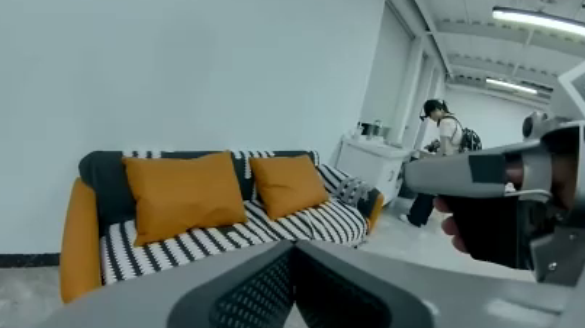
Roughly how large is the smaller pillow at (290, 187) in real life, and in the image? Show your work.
Physical span ≈ 34.5 cm
Edges: (280, 158), (299, 211)
Apparent span = √((299 − 280)² + (211 − 158)²) = 56 px
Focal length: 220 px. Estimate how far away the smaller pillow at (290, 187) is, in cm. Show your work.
Distance = focal length × physical span ÷ apparent span = 220 × 34.5 ÷ 56 = 135.5 cm
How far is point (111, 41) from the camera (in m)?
0.698
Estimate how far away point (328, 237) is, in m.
1.146
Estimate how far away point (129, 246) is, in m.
0.670
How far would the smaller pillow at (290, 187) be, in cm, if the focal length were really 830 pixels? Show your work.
Distance = focal length × physical span ÷ apparent span = 830 × 34.5 ÷ 56 = 511.3 cm
